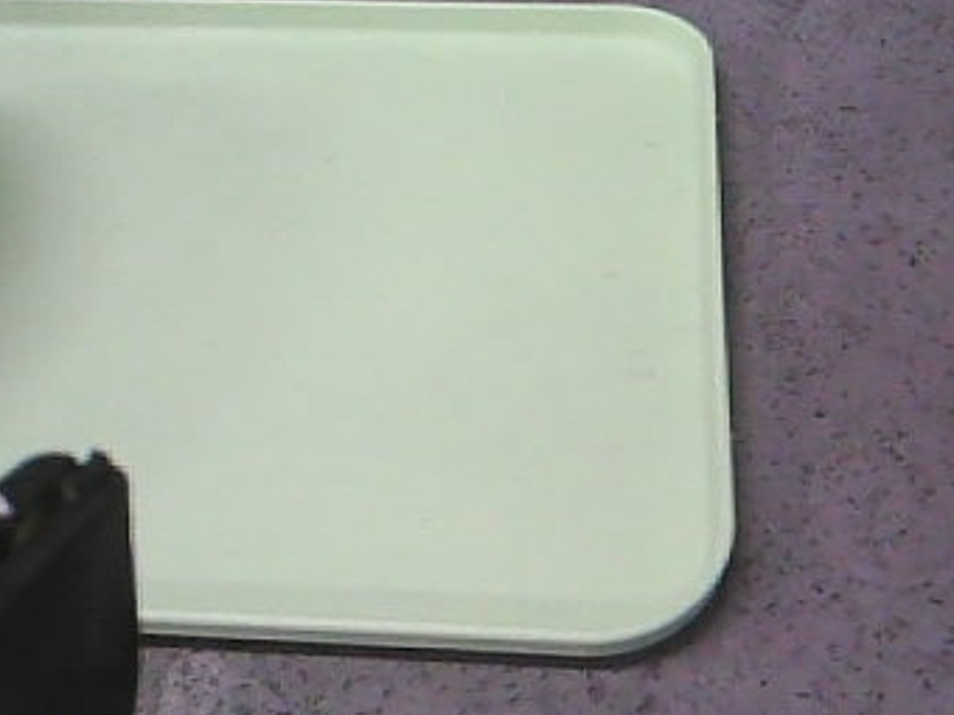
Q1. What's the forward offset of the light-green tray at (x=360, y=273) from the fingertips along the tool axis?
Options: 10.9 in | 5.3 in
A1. 10.9 in

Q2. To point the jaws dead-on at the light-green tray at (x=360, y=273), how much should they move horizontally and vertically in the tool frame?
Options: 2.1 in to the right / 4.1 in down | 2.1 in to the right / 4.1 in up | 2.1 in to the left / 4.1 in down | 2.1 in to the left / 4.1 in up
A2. 2.1 in to the left / 4.1 in down

